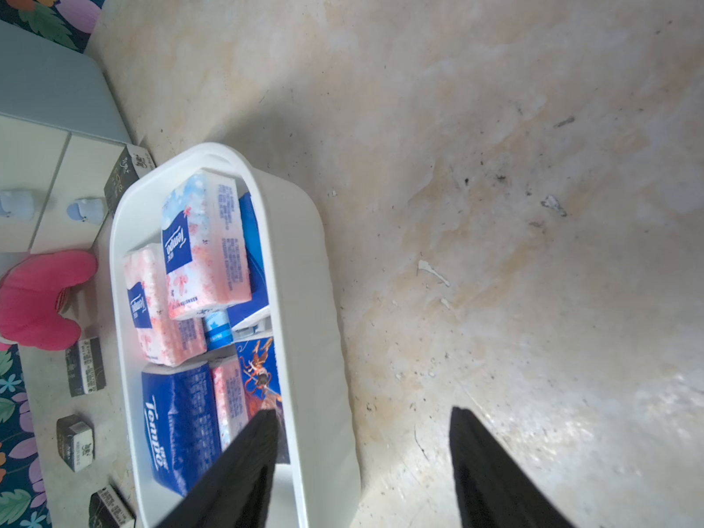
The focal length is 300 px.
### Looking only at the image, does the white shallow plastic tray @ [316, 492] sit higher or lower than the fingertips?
Lower.

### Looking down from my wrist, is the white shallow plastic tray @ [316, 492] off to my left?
Yes.

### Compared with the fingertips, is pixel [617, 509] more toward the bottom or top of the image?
Bottom.

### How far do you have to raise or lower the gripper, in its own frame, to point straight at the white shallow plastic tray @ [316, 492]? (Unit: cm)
down 6.3

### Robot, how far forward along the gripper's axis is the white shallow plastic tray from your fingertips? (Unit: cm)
1.4

